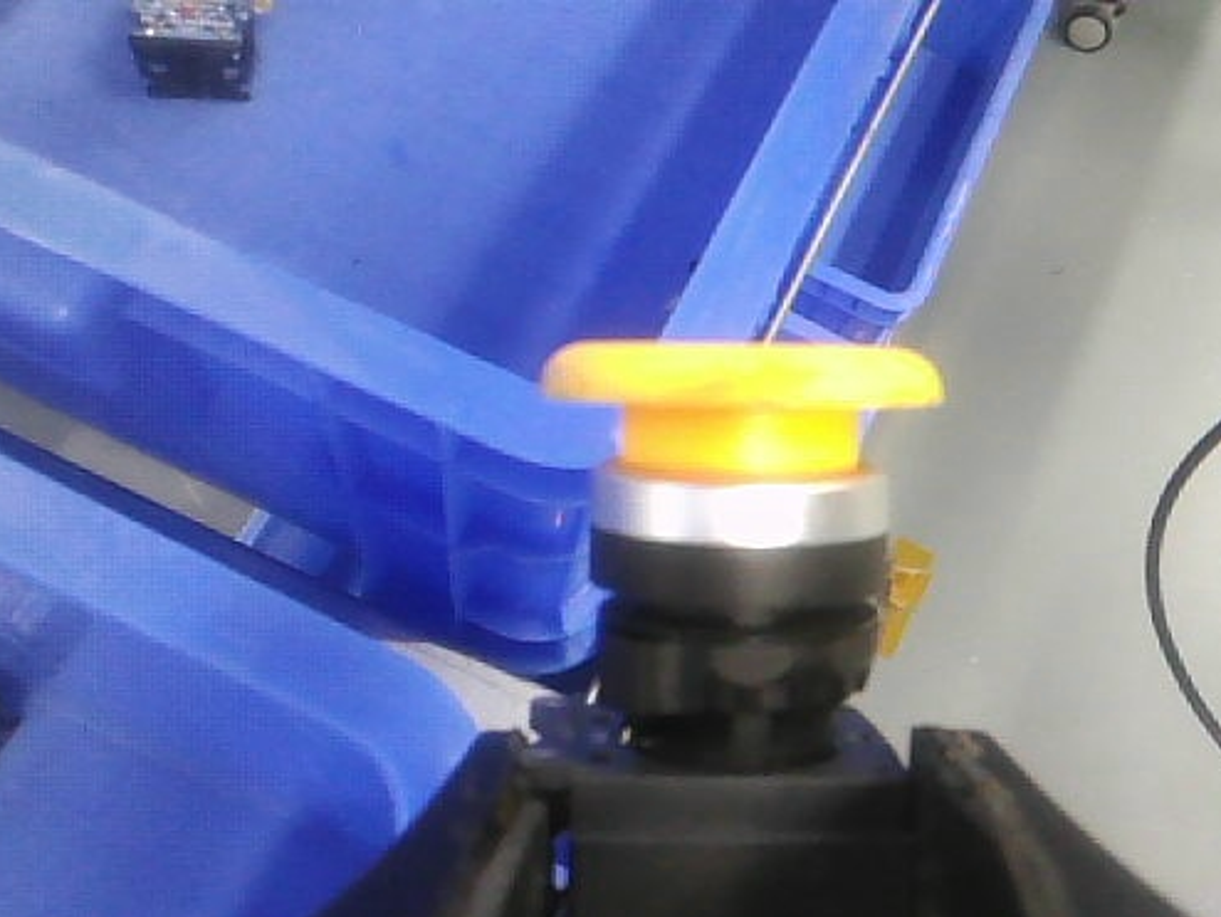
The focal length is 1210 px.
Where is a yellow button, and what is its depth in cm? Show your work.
Position in the image: (715, 409)
Edges: (741, 476), (743, 345)
Apparent span = √((743 - 741)² + (476 - 345)²) = 131 px
Physical span ≈ 1.2 cm
Depth = focal length × physical span / apparent span = 1210 × 1.2 / 131 = 11.1 cm
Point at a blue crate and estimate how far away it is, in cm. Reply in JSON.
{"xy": [221, 752], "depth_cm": 32.3}
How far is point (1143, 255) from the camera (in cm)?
146.0
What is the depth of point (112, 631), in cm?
19.7
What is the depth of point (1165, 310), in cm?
142.7
